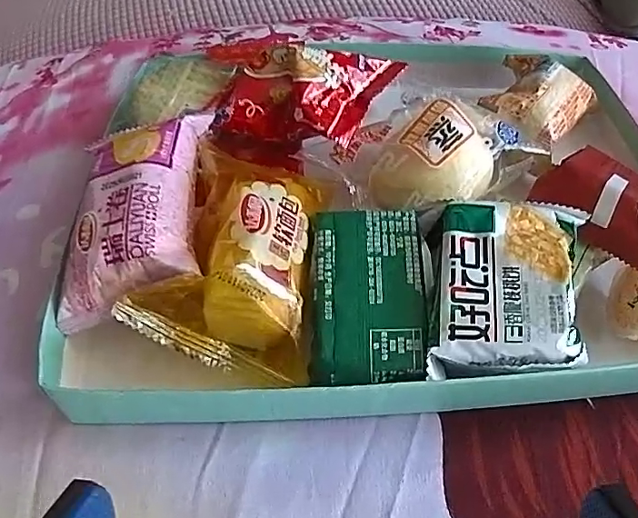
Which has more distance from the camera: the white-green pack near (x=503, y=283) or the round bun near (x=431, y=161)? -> The round bun
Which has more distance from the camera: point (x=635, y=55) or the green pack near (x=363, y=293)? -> Point (x=635, y=55)
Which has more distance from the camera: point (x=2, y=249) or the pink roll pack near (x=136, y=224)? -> Point (x=2, y=249)
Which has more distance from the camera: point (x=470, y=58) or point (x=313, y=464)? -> Point (x=470, y=58)
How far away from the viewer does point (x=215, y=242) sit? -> Approx. 8.2 in
